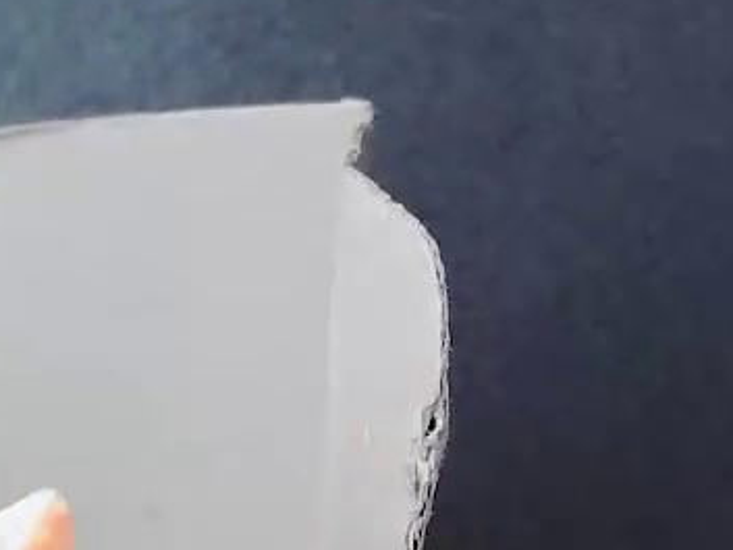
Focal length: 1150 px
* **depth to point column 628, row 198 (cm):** 29.7
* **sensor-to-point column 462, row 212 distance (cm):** 31.3
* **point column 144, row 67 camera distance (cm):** 37.5
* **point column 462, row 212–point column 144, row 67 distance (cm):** 13.1
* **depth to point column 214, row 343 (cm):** 19.8
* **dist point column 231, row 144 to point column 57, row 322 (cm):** 4.9
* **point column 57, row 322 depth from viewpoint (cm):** 21.2
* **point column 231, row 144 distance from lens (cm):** 20.1
